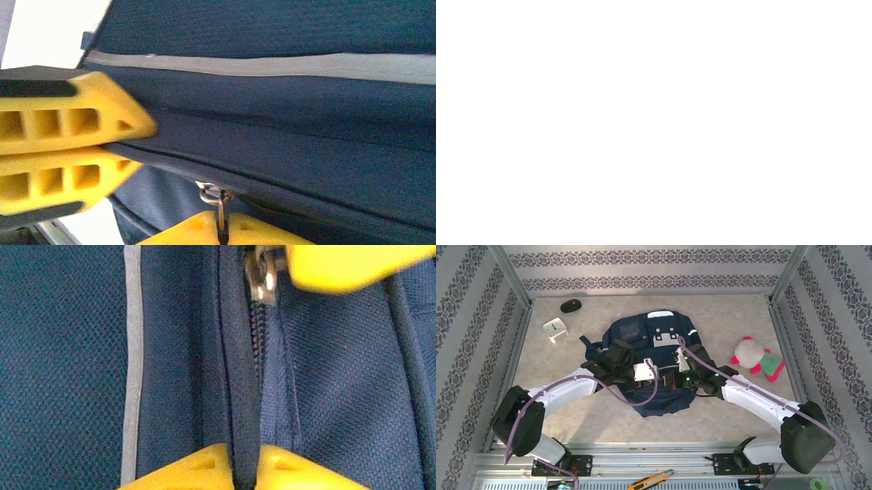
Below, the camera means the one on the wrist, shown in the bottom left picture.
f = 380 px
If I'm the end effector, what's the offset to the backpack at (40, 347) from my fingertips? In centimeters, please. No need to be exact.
8 centimetres left; 1 centimetre up; 5 centimetres forward.
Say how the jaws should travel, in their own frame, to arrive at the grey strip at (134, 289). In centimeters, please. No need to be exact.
4 centimetres left; 3 centimetres up; 5 centimetres forward.
